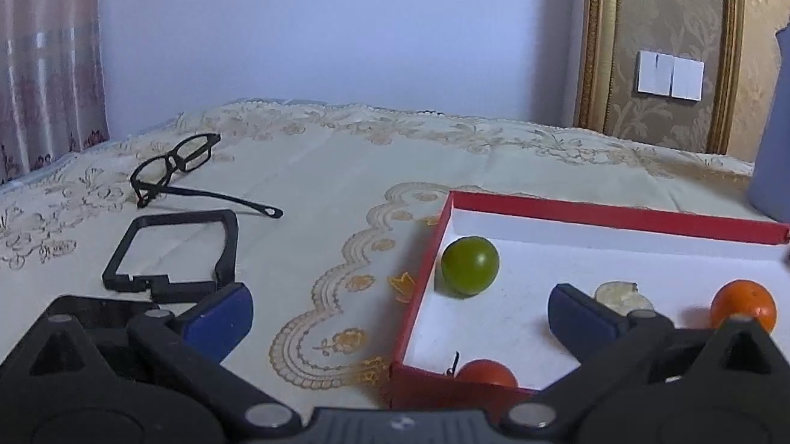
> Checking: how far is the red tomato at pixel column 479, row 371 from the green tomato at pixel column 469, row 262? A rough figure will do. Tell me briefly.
Straight line: 4 in.
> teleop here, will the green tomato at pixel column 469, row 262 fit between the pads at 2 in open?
Yes.
